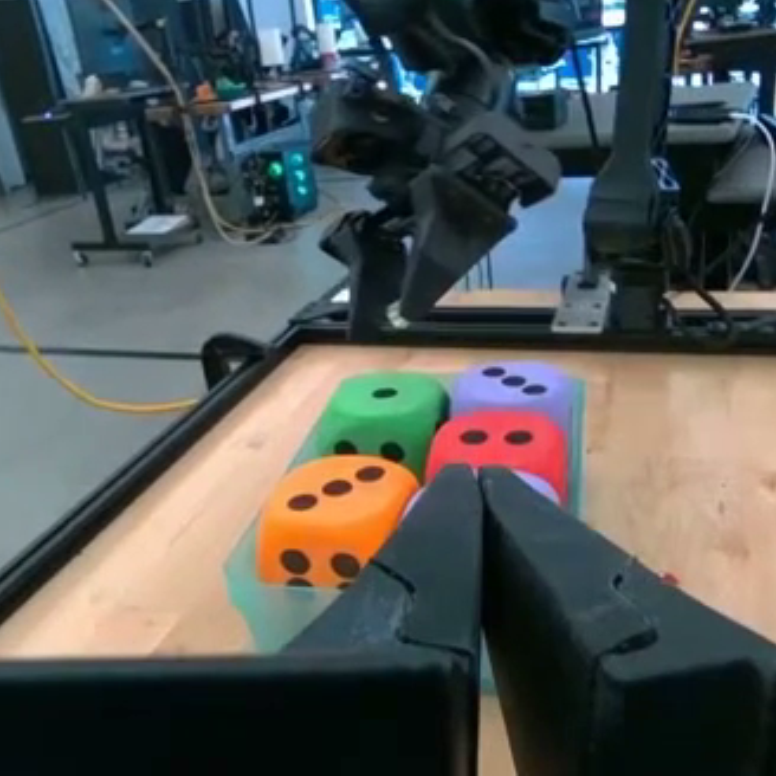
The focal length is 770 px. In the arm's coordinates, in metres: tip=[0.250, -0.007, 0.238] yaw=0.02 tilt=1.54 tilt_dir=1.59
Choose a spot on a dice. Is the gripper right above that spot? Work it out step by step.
Dice: at (332, 514)
Going straight down, the gripper lands: below the picture
Gap right in the picture ≈ -0.060 m
Gap up in the picture ≈ 0.254 m
Picture right, in the arm's axes = (cos(yaw), sin(yaw)) = (cos(0.02), sin(0.02)) = (1.000, 0.020)
Picture up, in the arm's axes = (-sin(yaw), cos(yaw)) = (-0.020, 1.000)
Move = gap right × picture right + gap up × picture up = -0.060 × (1.000, 0.020) + 0.254 × (-0.020, 1.000) = (-0.065, 0.253) m
New position = tip + move = (0.250, -0.007) + (-0.065, 0.253) = (0.185, 0.246) m
Distance to move = √((-0.065)² + 0.253²) = 0.261 m
Lined up (within 0.02 m)? 0.261 ≥ 0.02, so no
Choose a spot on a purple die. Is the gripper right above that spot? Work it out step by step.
Purple die: at (531, 386)
Going straight down, the gripper lands: below the picture
Gap right in the picture ≈ 0.066 m
Gap up in the picture ≈ 0.387 m
Picture right, in the arm's axes = (cos(yaw), sin(yaw)) = (cos(0.02), sin(0.02)) = (1.000, 0.020)
Picture up, in the arm's axes = (-sin(yaw), cos(yaw)) = (-0.020, 1.000)
Move = gap right × picture right + gap up × picture up = 0.066 × (1.000, 0.020) + 0.387 × (-0.020, 1.000) = (0.058, 0.388) m
New position = tip + move = (0.250, -0.007) + (0.058, 0.388) = (0.308, 0.381) m
Distance to move = √(0.058² + 0.388²) = 0.392 m
Lined up (within 0.02 m)? 0.392 ≥ 0.02, so no
